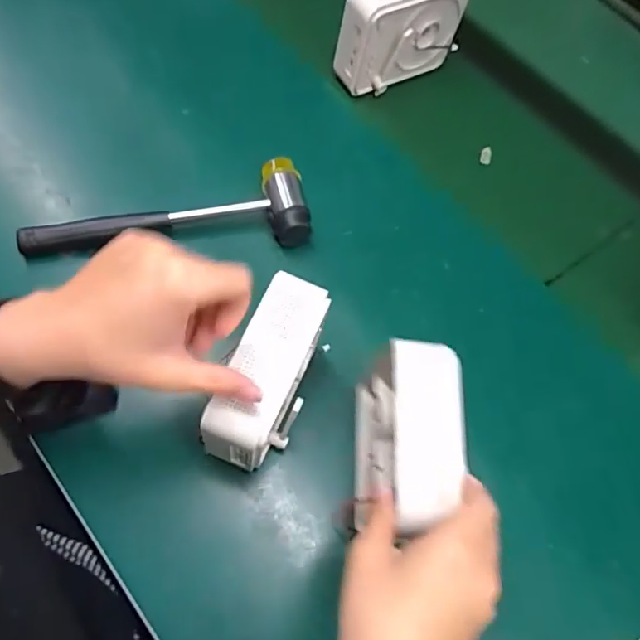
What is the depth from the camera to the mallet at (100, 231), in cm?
47.2
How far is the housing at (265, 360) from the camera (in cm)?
36.6
